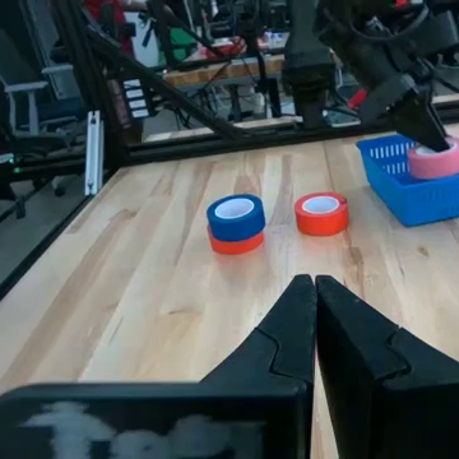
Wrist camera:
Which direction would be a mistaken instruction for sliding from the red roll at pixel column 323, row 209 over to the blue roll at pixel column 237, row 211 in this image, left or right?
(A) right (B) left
(A) right
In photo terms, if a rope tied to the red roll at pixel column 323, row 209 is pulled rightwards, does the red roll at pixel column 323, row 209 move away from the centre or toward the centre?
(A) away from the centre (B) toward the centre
(A) away from the centre
